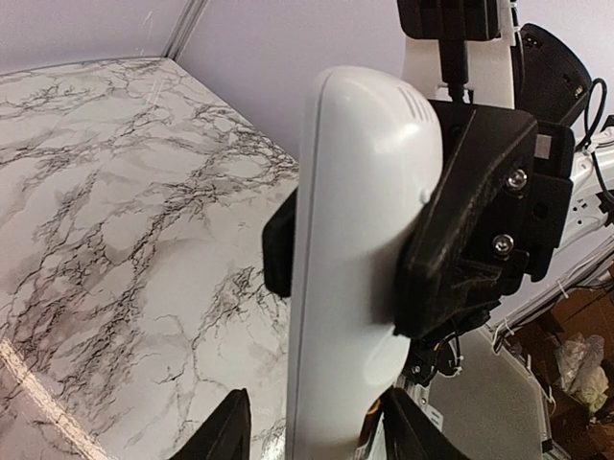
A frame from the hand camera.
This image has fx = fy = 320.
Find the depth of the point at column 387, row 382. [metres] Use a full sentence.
From the viewpoint of this photo, the point at column 387, row 382 is 0.070 metres away.
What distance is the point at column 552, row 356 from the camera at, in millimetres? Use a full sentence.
Looking through the camera, the point at column 552, row 356 is about 1475 millimetres away.
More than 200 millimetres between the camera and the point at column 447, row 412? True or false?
true
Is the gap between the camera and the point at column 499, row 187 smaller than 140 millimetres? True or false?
true
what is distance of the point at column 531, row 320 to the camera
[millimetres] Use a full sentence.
From where the picture was taken, the point at column 531, row 320 is about 592 millimetres away.
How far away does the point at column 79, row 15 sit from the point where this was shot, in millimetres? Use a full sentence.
The estimated depth of the point at column 79, row 15 from the camera is 367 millimetres.
